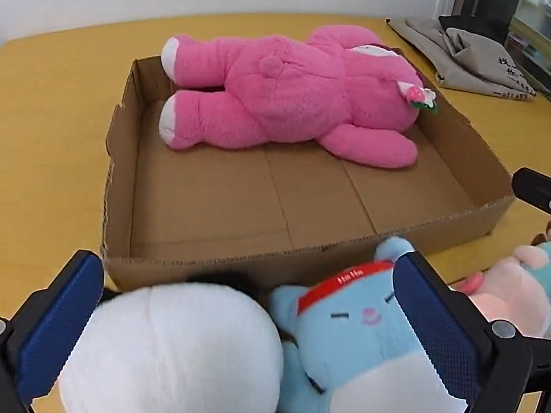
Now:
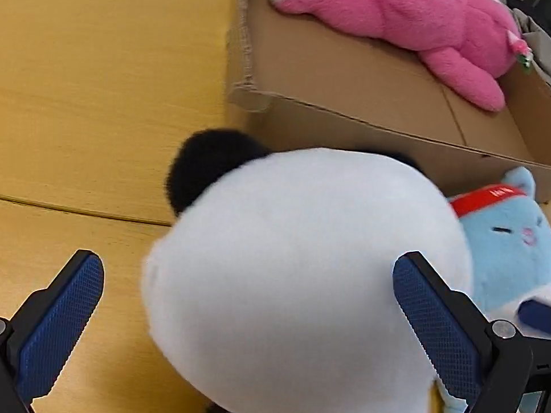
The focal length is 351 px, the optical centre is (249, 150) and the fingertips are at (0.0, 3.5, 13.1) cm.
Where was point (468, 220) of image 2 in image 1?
[310, 311]
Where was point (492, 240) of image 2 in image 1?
[329, 327]
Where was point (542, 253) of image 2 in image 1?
[386, 329]
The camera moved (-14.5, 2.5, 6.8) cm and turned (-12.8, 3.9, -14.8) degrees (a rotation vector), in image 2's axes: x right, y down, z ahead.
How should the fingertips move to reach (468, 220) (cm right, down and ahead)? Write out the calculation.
Same point in image 1: (310, 311)
Lens distortion: too large to triangulate
Estimated depth ≈ 20.2 cm
Right of the camera ≈ 15.0 cm
Down from the camera ≈ 4.7 cm
From the fingertips = (right, down, depth) - fingertips = (15.0, 4.7, 20.2) - (0.0, 3.5, 13.1) = (15.0, 1.2, 7.1) cm
Between the fingers? no
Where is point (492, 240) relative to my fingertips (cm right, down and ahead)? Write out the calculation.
Same point in image 1: (329, 327)
Lens distortion: too large to triangulate
Estimated depth ≈ 18.4 cm
Right of the camera ≈ 15.9 cm
Down from the camera ≈ 5.9 cm
From the fingertips = (right, down, depth) - fingertips = (15.9, 5.9, 18.4) - (0.0, 3.5, 13.1) = (15.9, 2.4, 5.3) cm
Between the fingers? no
